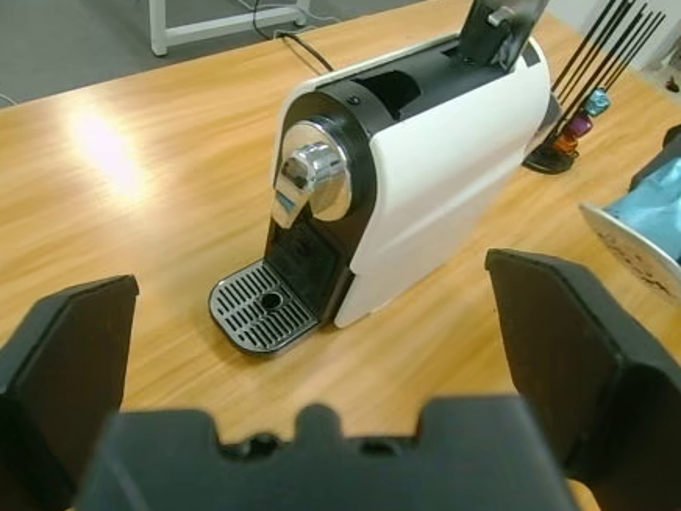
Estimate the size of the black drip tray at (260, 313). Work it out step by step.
Physical span ≈ 8.3 cm
Edge pixels: (229, 277), (288, 346)
Span in pixels = √((288 − 229)² + (346 − 277)²) = 91 px
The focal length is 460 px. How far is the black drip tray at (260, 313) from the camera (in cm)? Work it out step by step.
Distance = focal length × physical span / span in pixels = 460 × 8.3 / 91 = 42.0 cm
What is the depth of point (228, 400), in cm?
38.6
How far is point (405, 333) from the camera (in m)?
0.456
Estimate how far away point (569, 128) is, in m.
0.601
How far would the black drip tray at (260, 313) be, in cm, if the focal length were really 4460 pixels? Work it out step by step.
Distance = focal length × physical span / span in pixels = 4460 × 8.3 / 91 = 406.8 cm
